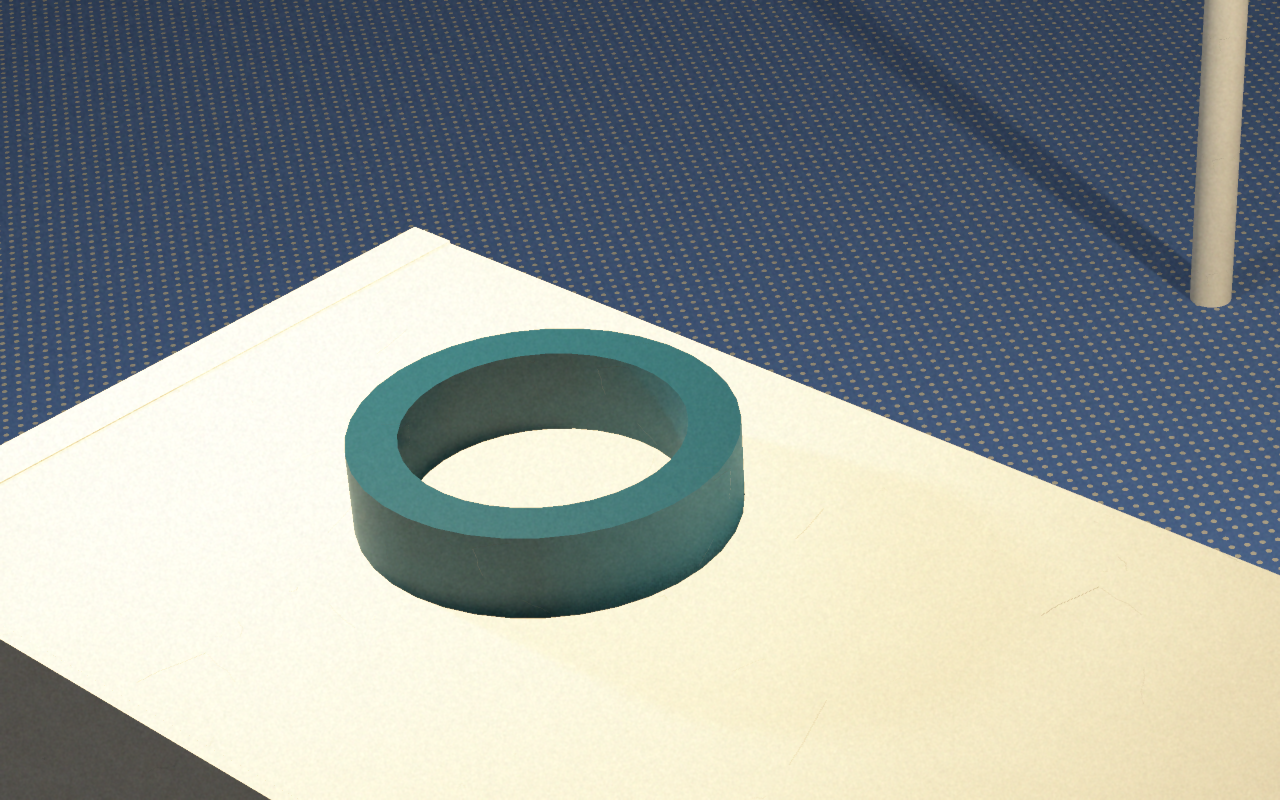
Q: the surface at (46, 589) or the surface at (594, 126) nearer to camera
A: surface at (46, 589)
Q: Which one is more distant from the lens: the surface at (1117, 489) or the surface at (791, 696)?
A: surface at (1117, 489)
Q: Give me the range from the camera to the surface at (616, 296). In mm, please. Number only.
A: 2047
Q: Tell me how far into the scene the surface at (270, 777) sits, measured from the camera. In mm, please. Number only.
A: 677
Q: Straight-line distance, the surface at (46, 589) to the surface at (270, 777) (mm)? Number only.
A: 105
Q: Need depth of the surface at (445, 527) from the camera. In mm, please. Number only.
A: 719
